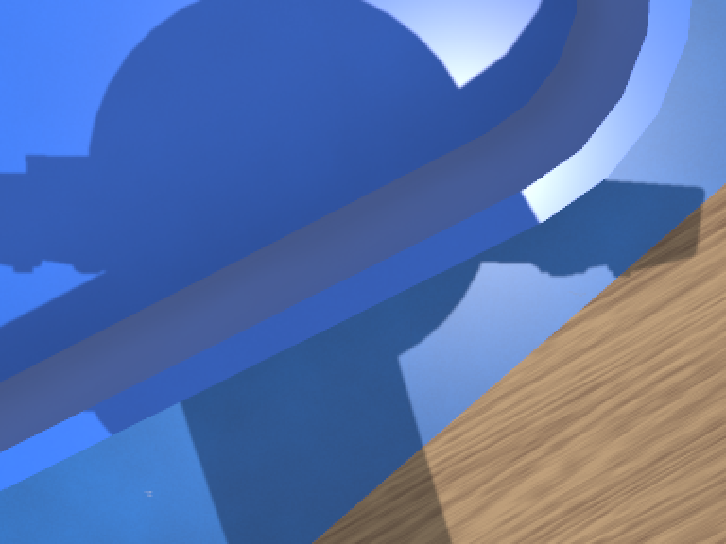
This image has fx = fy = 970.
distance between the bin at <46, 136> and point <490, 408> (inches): 5.2
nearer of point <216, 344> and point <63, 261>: point <216, 344>
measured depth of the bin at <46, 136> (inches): 9.2
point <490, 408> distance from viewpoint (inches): 10.2
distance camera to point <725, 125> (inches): 9.2
